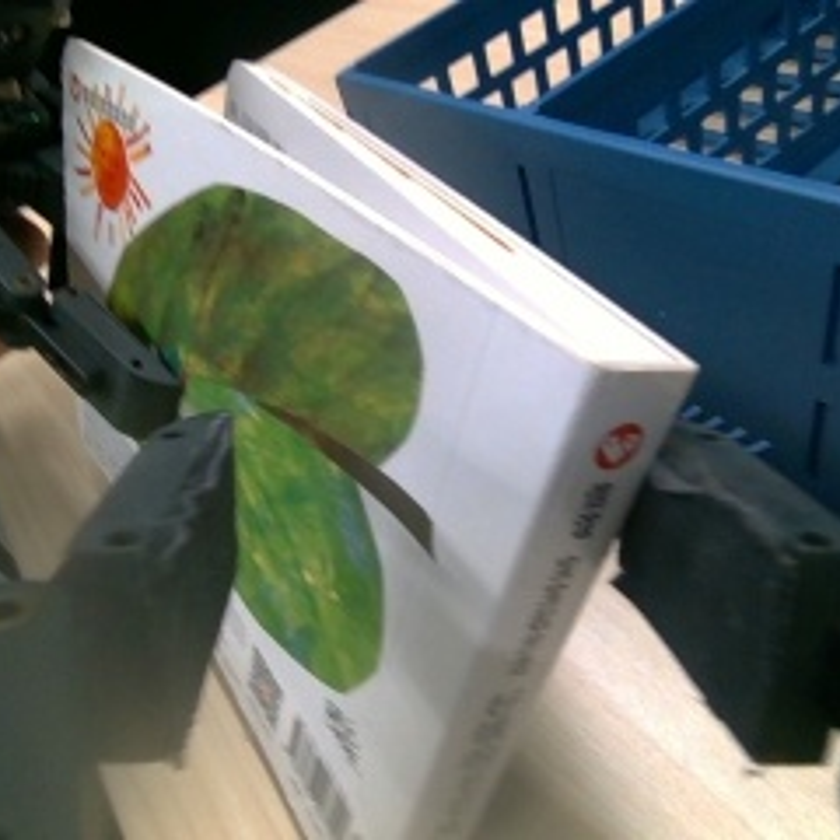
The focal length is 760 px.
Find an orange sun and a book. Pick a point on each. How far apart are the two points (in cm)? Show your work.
Orange sun: at (113, 148), depth ≈ 19.5 cm
Book: at (449, 393), depth ≈ 8.8 cm
Difference in the image plane ≈ 10.0 cm
Depth difference = 19.5 - 8.8 = 10.7 cm
Distance = √(difference in the image plane² + depth difference²) = √(10.0² + 10.7²) = 14.6 cm
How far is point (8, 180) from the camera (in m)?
0.22
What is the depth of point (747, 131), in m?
0.24
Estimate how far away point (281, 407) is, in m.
0.15
